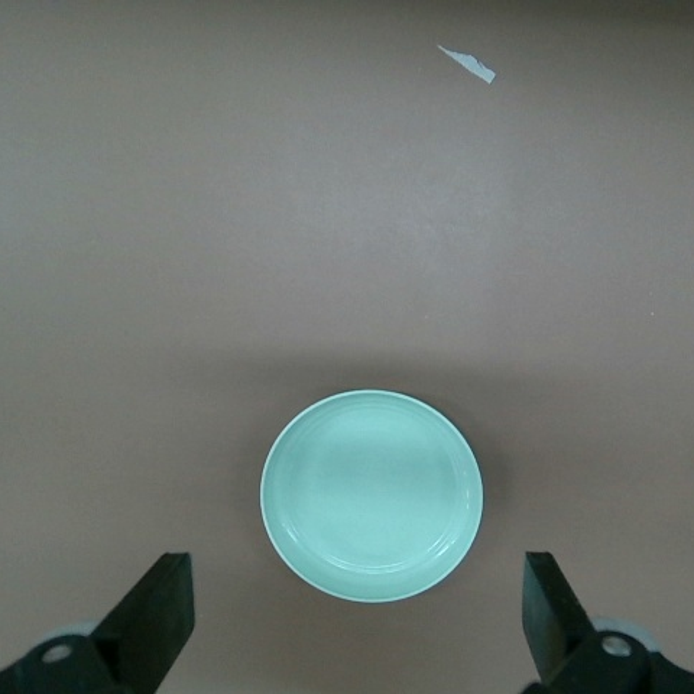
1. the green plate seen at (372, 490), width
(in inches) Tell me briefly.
The width of the green plate seen at (372, 490) is 7.8 inches.
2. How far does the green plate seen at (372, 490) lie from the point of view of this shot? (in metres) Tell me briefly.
The green plate seen at (372, 490) is at a depth of 0.518 metres.
